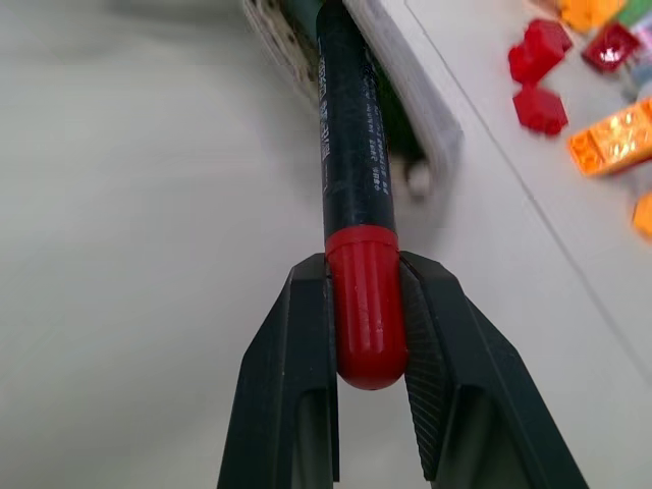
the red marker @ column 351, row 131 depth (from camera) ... 110 millimetres
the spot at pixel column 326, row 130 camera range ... 114 millimetres
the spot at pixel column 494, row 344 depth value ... 65 millimetres
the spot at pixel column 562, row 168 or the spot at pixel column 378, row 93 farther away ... the spot at pixel column 562, row 168
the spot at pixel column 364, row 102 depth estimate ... 116 millimetres
